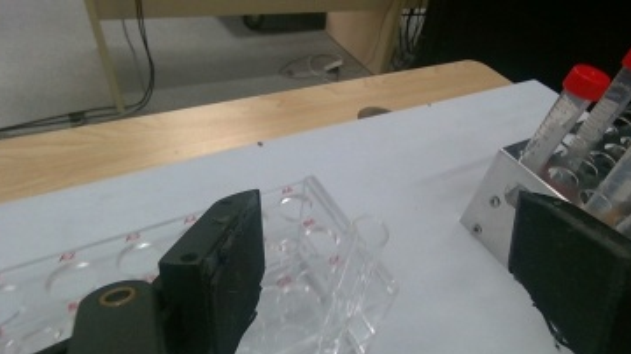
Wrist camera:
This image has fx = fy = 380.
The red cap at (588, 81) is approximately 0.8 in in width.
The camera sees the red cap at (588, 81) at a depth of 8.1 in.
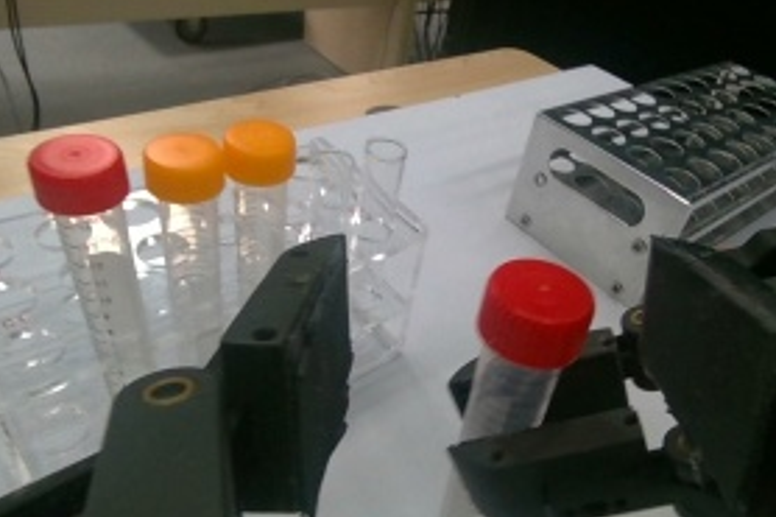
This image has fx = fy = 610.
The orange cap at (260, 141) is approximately 0.8 in in width.
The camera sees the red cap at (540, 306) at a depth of 4.4 in.
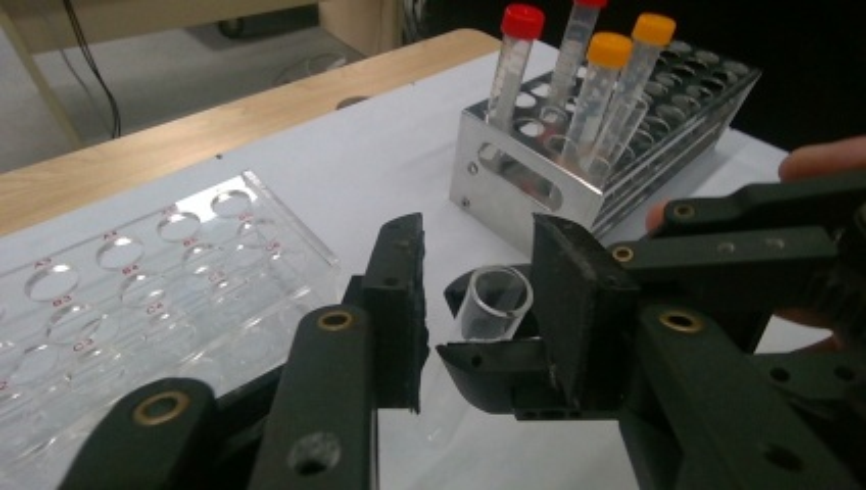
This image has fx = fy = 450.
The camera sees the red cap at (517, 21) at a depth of 9.0 in.
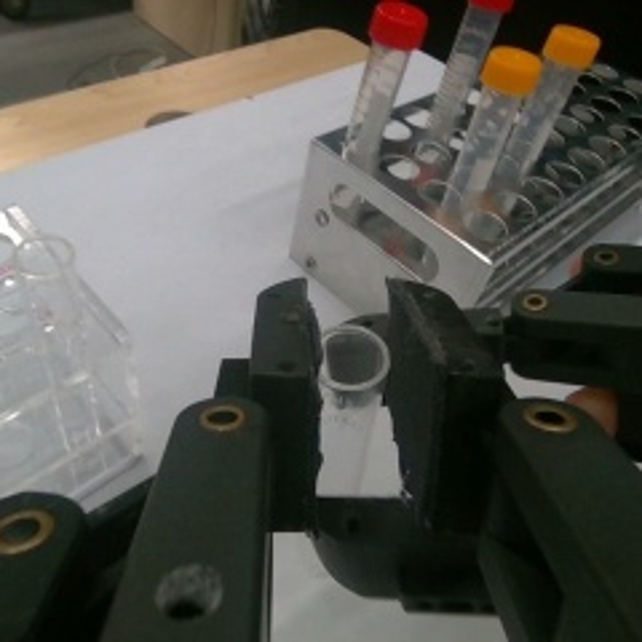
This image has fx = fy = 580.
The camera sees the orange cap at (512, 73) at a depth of 8.7 in.
